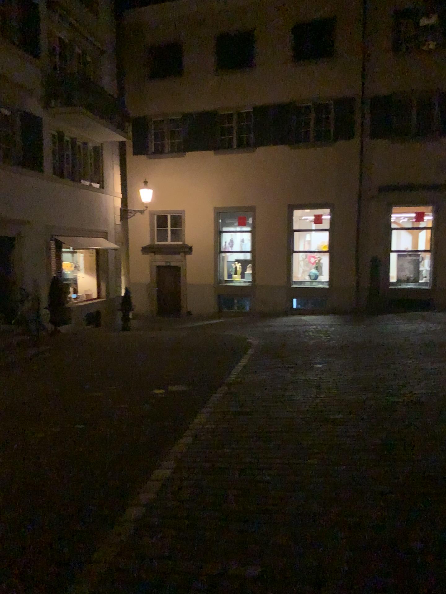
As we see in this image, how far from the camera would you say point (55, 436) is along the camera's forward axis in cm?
459

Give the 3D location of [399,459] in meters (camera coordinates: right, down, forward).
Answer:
(1.41, 1.34, 3.91)

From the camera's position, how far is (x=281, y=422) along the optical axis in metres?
4.98

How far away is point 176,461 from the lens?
13.4 feet

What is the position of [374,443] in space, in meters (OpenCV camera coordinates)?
(1.31, 1.32, 4.26)

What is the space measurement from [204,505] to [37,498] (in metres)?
1.16

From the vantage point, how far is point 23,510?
3229 mm

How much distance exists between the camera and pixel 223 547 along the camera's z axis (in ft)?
9.11

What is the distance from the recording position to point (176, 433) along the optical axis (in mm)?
4766

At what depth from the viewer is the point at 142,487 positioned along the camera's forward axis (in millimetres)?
3605

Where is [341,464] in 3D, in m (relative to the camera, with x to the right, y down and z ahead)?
(0.94, 1.37, 3.88)

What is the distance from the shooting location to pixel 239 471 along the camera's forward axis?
3844 millimetres

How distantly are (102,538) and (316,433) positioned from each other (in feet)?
7.68

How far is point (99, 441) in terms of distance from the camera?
4539 millimetres
